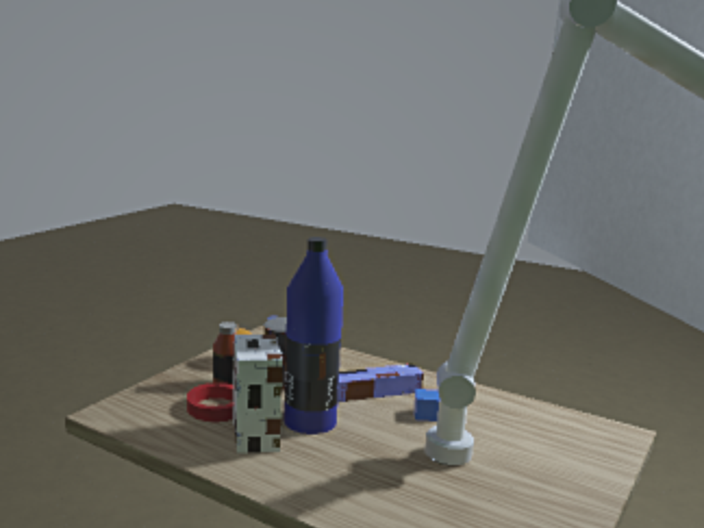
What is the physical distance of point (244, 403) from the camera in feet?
3.470

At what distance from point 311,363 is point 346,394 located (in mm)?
176

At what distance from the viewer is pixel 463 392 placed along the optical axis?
1.066 metres

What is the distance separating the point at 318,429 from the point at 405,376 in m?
0.224

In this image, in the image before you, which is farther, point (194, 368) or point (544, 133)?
point (194, 368)

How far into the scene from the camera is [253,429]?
1.072 m

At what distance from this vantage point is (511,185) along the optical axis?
1.005 metres

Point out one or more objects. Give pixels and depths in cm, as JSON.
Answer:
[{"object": "box", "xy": [257, 392], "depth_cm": 105.7}, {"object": "bottle", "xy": [313, 344], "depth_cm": 111.3}]

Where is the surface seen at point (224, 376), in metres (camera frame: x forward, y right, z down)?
(1.275, -0.229, 0.205)

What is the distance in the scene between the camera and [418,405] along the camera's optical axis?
122.3 centimetres

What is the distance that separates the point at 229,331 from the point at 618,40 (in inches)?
28.96

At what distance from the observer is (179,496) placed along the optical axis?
2.415 meters

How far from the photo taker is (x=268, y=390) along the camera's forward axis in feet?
3.477

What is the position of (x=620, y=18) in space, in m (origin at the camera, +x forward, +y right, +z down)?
(0.934, 0.315, -0.292)

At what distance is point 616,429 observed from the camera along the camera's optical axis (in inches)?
49.35

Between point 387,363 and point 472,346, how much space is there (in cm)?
41.7
